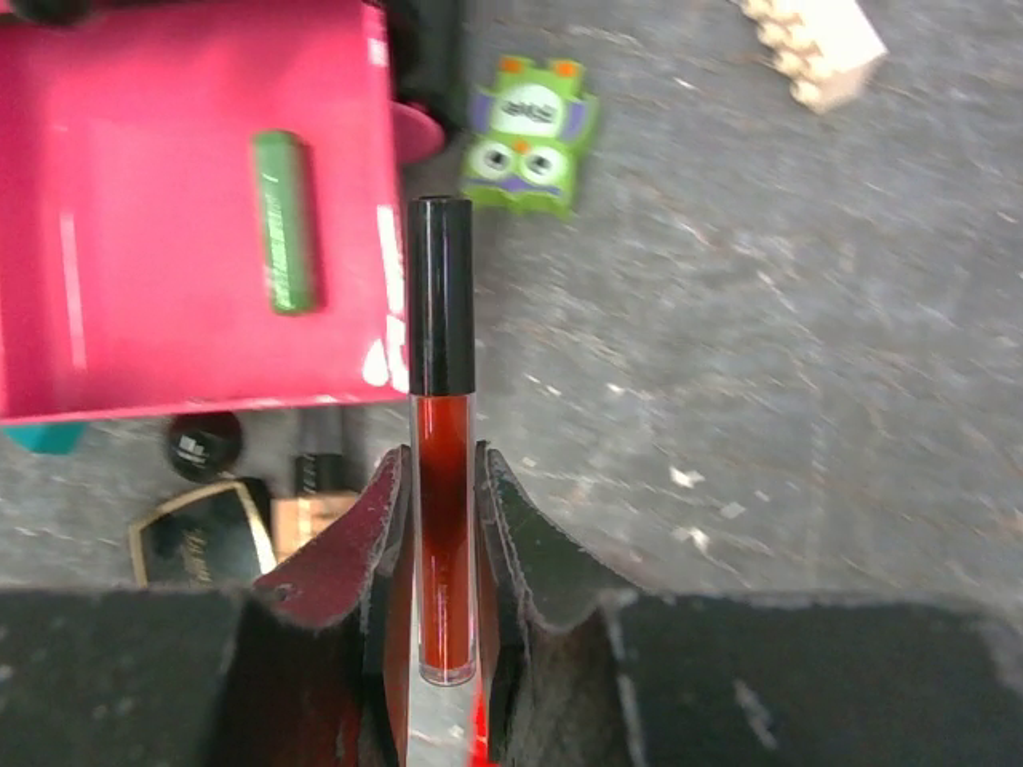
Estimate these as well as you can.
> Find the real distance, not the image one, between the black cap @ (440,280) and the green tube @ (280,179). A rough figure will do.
15 centimetres.
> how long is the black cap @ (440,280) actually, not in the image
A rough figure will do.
4 centimetres.
